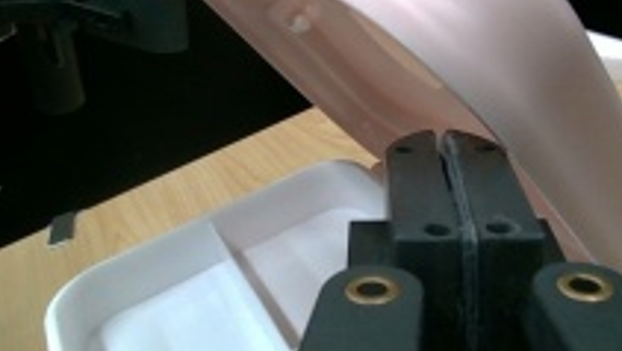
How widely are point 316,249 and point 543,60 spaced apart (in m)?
0.23

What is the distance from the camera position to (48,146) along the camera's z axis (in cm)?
131.8

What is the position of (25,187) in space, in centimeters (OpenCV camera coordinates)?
(-55.4, 2.1, 133.3)

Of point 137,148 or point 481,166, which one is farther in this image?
point 137,148

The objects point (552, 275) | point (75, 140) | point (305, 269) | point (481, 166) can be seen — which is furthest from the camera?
point (75, 140)

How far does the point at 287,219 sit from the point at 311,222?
12 millimetres

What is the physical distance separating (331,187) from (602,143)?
23.1cm

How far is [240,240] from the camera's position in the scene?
32.7 centimetres

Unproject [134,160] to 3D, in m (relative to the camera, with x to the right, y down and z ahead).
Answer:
(-0.363, -0.033, 1.391)

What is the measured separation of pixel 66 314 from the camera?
29.4 cm

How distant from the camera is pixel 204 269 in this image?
32.6 centimetres

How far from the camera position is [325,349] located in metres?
0.06

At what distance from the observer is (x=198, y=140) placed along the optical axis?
4.672 ft

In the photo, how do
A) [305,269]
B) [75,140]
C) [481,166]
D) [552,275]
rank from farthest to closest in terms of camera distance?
[75,140]
[305,269]
[481,166]
[552,275]

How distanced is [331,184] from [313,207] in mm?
15

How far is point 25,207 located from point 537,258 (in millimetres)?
1403

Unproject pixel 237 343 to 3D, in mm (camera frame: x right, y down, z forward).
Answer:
(-30, 71, 283)

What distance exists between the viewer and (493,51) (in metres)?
0.09

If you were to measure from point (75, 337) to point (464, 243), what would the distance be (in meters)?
0.26

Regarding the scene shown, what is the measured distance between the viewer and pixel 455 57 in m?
0.09

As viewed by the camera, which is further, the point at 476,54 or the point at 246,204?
the point at 246,204

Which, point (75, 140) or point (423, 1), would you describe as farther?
point (75, 140)

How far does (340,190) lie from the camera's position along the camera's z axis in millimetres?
333
